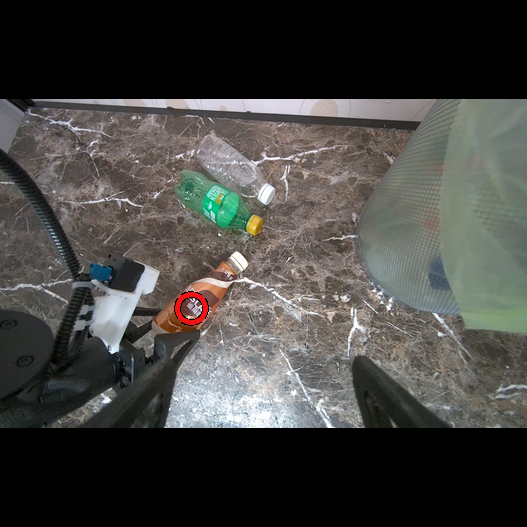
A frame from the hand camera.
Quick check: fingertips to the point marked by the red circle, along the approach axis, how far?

15.0 centimeters

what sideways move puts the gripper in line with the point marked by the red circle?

Left by 10.1 centimeters

